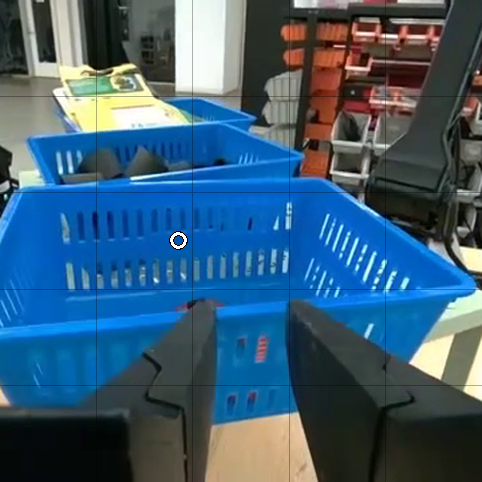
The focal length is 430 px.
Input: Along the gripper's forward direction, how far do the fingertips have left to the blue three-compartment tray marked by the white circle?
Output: 11.3cm
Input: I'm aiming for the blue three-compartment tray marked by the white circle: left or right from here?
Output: left
